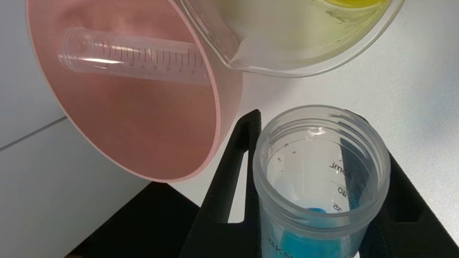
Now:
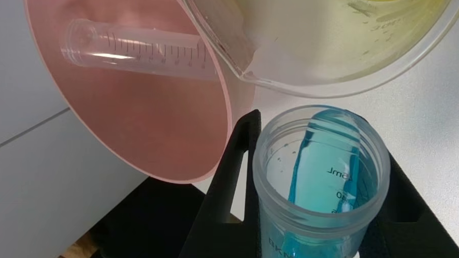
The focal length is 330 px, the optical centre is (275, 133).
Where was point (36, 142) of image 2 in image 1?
[27, 152]
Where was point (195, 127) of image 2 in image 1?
[185, 132]
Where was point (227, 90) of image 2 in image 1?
[214, 86]
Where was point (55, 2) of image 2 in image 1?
[54, 11]
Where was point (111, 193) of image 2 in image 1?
[99, 209]
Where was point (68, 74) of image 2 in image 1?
[63, 79]
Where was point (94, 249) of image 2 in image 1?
out of view
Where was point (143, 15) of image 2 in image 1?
[137, 24]
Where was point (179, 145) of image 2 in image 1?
[169, 148]
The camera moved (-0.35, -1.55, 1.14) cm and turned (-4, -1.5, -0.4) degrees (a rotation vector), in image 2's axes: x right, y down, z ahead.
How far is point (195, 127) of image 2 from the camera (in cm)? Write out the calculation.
Same point in image 1: (185, 132)
Lens distortion: small
Without the rotation = (185, 132) rotated by (4, 1.5, 0.4) degrees = (194, 108)
Shift in y = 108 − 127 = -19 px
Pixels from centre = 108 − 133 = -25 px
Depth = (focal length × move down − pixels from centre × move ahead) / shift = (330 × (-1.55) − (-25) × 1.14) / (-19) = (-511.5 − (-28.5)) / (-19) = -483 / (-19) = 25.4 cm
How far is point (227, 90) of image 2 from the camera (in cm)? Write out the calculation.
Same point in image 1: (214, 86)
Lens distortion: small
Without the rotation = (214, 86) rotated by (4, 1.5, 0.4) degrees = (223, 62)
Shift in y = 62 − 90 = -28 px
Pixels from centre = 62 − 133 = -71 px
Depth = (focal length × move down − pixels from centre × move ahead) / shift = (330 × (-1.55) − (-71) × 1.14) / (-28) = (-511.5 − (-80.94)) / (-28) = -430.56 / (-28) = 15.4 cm
